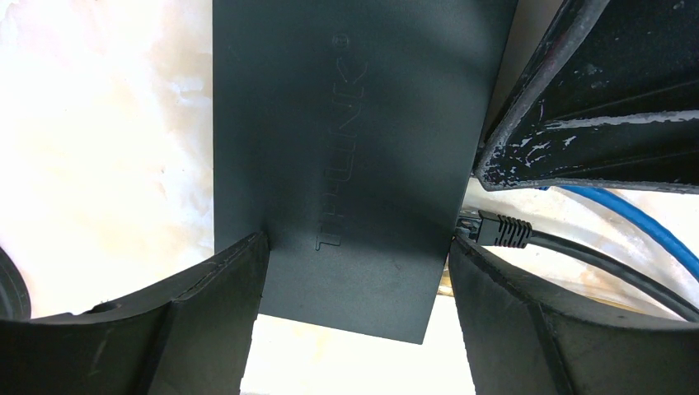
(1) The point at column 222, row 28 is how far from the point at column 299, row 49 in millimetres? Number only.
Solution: 28
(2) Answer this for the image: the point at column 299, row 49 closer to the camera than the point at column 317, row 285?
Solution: Yes.
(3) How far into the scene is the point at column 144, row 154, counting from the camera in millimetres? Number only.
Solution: 172
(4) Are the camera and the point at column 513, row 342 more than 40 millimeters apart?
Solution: Yes.
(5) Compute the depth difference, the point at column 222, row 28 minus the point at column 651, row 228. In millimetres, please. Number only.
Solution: -27
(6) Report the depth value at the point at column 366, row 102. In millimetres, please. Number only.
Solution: 126
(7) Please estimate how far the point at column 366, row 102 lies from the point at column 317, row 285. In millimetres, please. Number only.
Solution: 81
